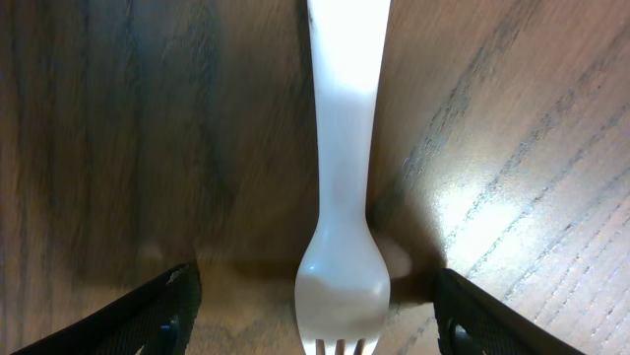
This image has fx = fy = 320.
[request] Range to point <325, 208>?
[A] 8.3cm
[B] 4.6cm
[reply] A
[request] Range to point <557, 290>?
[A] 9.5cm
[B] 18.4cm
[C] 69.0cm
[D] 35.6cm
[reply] A
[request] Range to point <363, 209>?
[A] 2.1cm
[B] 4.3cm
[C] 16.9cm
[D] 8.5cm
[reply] D
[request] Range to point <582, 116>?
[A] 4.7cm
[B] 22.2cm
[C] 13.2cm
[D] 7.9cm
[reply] D
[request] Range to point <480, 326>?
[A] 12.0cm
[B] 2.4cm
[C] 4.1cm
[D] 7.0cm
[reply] D
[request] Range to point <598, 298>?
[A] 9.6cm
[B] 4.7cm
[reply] A
